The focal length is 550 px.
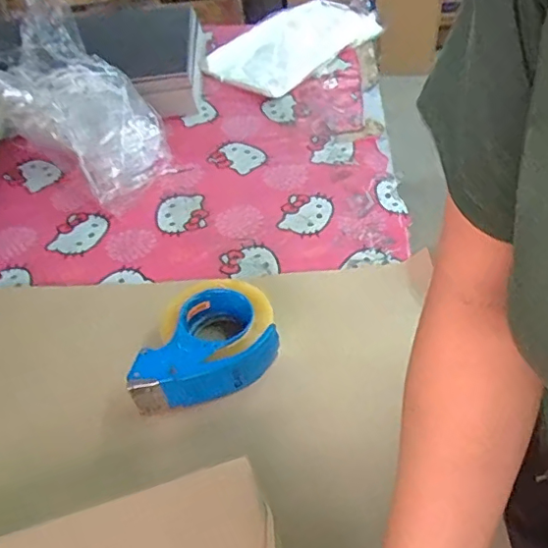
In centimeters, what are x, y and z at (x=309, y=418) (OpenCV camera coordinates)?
(3.8, 15.3, 56.8)

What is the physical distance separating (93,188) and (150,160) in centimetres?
9.1

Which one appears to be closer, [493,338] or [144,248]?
[493,338]

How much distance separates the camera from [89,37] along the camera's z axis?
1.010 metres

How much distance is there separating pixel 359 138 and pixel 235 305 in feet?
1.329

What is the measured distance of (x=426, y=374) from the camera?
0.348 metres

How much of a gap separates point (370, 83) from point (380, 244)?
390 mm

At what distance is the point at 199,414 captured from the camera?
580 millimetres

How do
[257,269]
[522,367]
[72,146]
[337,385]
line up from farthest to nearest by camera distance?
[72,146] > [257,269] > [337,385] > [522,367]

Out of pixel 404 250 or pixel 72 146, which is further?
pixel 72 146

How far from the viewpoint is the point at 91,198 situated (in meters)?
0.816

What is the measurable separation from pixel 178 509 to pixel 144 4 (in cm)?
224.1

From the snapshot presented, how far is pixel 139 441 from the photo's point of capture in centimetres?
57.9

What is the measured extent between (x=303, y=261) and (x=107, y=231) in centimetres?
28.1

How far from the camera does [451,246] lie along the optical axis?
331mm

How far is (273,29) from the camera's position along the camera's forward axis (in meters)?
1.086

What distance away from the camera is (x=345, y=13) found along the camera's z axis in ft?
3.659

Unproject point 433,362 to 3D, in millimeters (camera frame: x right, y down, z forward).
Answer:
(103, 57, 344)

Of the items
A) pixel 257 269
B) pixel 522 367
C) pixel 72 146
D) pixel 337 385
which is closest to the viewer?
pixel 522 367

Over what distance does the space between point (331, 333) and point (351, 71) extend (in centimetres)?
60.0

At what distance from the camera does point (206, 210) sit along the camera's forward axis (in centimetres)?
80.1

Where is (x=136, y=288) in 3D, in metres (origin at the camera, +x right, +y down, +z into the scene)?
(-0.173, 0.019, 0.701)
